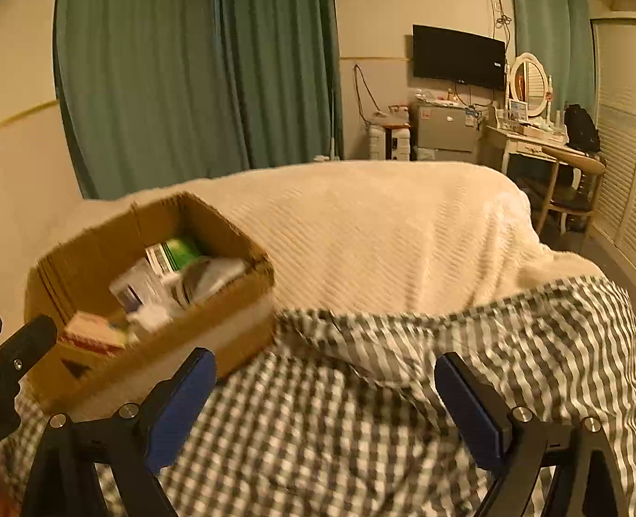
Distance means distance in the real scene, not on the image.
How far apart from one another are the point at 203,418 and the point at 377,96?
7.303 ft

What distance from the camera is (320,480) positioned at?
0.215 m

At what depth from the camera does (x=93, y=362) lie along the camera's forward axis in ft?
0.771

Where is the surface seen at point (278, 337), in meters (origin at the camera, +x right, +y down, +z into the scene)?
(-0.052, 0.102, 0.359)

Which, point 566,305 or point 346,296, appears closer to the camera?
point 566,305

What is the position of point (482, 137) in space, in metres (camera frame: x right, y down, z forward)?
(1.250, -0.950, 1.802)

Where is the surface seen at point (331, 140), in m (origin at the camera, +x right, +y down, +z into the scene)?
(0.102, -0.966, 2.200)

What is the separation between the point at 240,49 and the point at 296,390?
2478 millimetres

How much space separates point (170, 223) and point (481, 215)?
21.02 inches

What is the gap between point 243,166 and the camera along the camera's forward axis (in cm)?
238.7

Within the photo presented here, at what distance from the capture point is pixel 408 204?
0.498 meters

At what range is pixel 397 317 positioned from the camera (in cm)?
33.0

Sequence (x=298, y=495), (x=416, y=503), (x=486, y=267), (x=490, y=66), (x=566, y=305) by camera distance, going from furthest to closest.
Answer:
(x=490, y=66), (x=486, y=267), (x=566, y=305), (x=298, y=495), (x=416, y=503)

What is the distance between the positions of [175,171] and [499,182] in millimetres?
1649

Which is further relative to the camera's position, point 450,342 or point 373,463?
point 450,342

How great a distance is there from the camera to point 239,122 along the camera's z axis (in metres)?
2.180

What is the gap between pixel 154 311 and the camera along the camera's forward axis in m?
0.259

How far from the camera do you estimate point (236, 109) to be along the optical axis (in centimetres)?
211.6

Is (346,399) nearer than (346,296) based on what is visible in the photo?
Yes

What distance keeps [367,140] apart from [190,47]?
1.516 m

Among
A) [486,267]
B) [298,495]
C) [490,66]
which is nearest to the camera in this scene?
[298,495]

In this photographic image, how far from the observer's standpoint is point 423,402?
0.226 m

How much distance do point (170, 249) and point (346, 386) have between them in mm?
305
